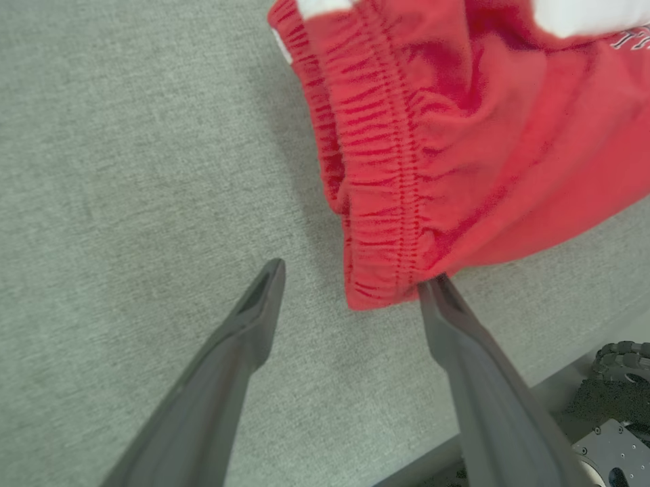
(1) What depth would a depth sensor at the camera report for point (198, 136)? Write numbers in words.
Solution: One hundred twenty-three millimetres
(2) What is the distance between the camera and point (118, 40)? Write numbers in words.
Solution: One hundred twenty-five millimetres
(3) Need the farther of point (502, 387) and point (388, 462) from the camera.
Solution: Point (388, 462)
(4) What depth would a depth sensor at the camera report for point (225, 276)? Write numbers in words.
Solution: One hundred nineteen millimetres
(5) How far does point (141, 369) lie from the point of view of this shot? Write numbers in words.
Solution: One hundred eleven millimetres
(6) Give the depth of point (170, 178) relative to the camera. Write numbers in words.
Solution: One hundred nineteen millimetres
